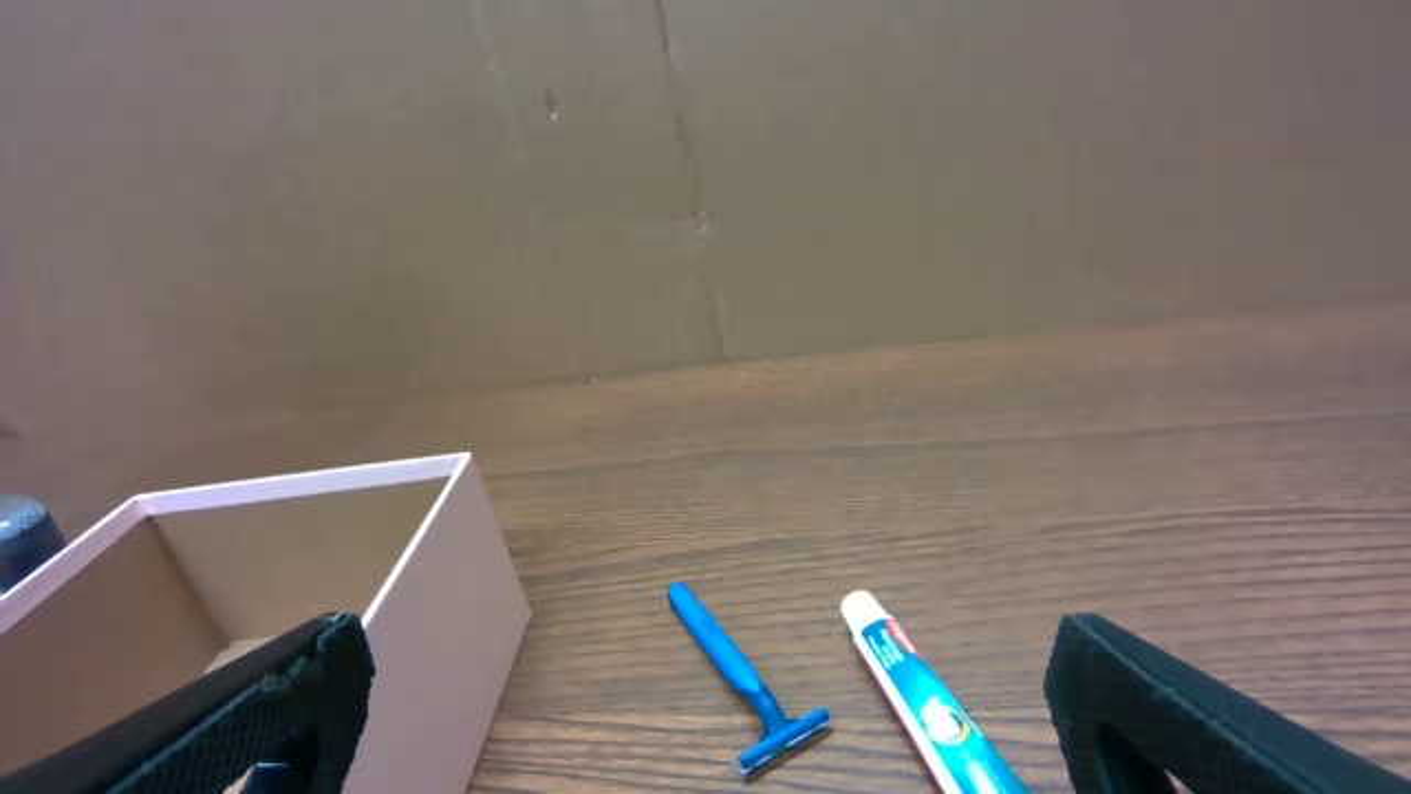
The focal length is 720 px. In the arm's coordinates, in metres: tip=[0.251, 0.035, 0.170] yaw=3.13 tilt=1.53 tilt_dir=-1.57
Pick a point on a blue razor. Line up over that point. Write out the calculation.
Blue razor: at (785, 731)
Where the gripper would land: below the picture
Gap right in the picture ≈ 0.004 m
Gap up in the picture ≈ 0.124 m
Picture right, in the arm's axes = (cos(yaw), sin(yaw)) = (cos(3.13), sin(3.13)) = (-1.000, 0.012)
Picture up, in the arm's axes = (-sin(yaw), cos(yaw)) = (-0.012, -1.000)
Move = gap right × picture right + gap up × picture up = 0.004 × (-1.000, 0.012) + 0.124 × (-0.012, -1.000) = (-0.005, -0.124) m
Goal = tip + move = (0.251, 0.035) + (-0.005, -0.124) = (0.246, -0.089) m
Length of the move = √((-0.005)² + (-0.124)²) = 0.124 m
Lined up to begin with (within 0.02 m)? 0.124 ≥ 0.02, so no
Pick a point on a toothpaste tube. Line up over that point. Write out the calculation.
Toothpaste tube: at (949, 724)
Where the gripper would land: below the picture
Gap right in the picture ≈ 0.065 m
Gap up in the picture ≈ 0.112 m
Picture right, in the arm's axes = (cos(yaw), sin(yaw)) = (cos(3.13), sin(3.13)) = (-1.000, 0.012)
Picture up, in the arm's axes = (-sin(yaw), cos(yaw)) = (-0.012, -1.000)
Move = gap right × picture right + gap up × picture up = 0.065 × (-1.000, 0.012) + 0.112 × (-0.012, -1.000) = (-0.066, -0.111) m
Goal = tip + move = (0.251, 0.035) + (-0.066, -0.111) = (0.185, -0.076) m
Length of the move = √((-0.066)² + (-0.111)²) = 0.129 m
Lined up to begin with (within 0.02 m)? 0.129 ≥ 0.02, so no
